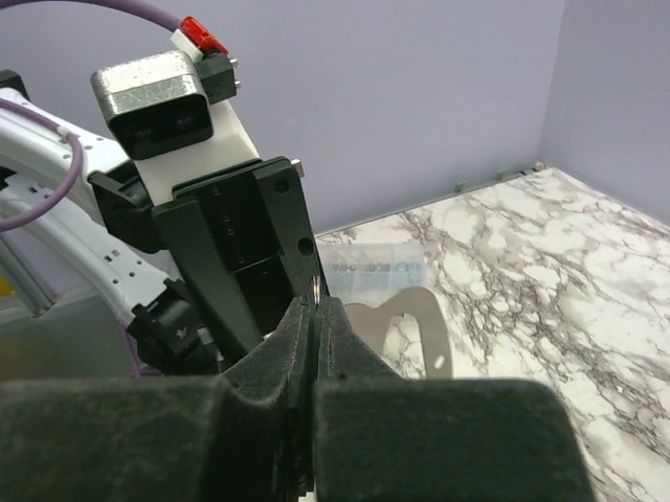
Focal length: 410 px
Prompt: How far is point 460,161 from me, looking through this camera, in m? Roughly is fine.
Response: 0.87 metres.

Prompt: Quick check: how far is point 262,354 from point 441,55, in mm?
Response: The distance is about 767 millimetres.

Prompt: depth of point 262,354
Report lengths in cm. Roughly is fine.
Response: Estimated at 9 centimetres.

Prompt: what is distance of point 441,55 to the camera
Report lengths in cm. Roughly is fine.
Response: Roughly 73 centimetres from the viewpoint.

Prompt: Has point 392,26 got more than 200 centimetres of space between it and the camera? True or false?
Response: False.

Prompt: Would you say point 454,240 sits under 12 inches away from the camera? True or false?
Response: False.

